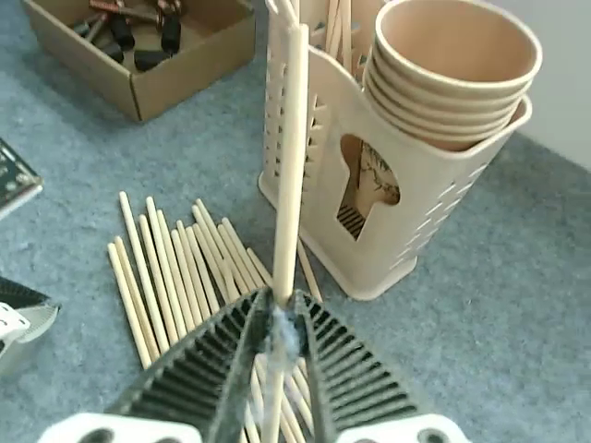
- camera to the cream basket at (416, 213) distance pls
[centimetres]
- 22.5 cm
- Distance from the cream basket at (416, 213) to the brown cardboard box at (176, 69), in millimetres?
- 260 mm
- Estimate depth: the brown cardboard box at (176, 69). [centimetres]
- 36.8 cm
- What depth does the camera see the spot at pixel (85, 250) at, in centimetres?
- 30.4 cm
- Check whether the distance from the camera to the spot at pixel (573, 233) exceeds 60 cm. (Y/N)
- N
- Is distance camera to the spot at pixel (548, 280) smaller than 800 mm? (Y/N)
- Y
